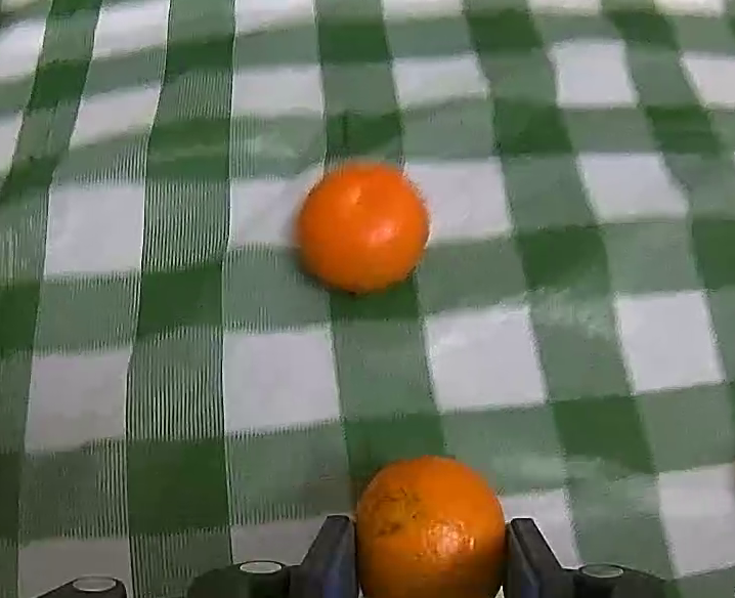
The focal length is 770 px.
more distant: the orange near (431,542) or the point at (16,148):
the point at (16,148)
depth reading for the checked tablecloth near (658,78):
11 inches
3D distance between the orange near (431,542) and the checked tablecloth near (658,78):
9 inches
